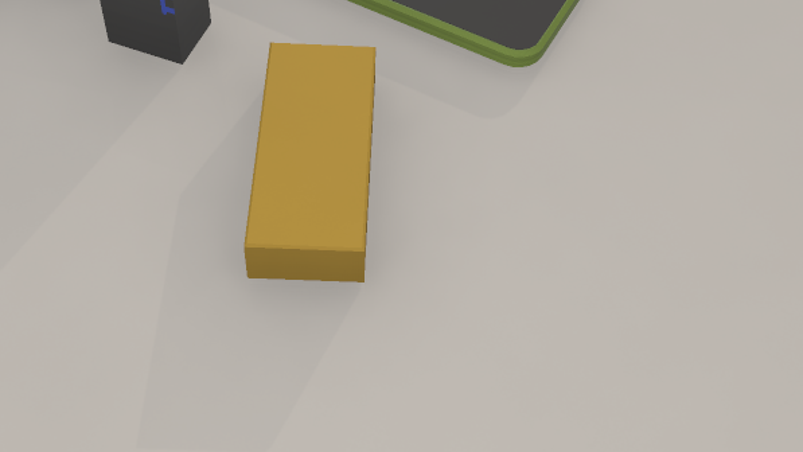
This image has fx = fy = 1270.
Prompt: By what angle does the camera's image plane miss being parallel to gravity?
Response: approx. 54 deg

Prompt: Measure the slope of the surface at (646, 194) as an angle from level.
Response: approx. 0 deg

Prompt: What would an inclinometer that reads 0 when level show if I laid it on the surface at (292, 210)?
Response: approx. 0 deg

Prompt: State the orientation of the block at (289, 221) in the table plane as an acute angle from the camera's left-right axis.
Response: approx. 88 deg

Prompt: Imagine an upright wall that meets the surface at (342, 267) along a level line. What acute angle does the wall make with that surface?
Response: approx. 0 deg

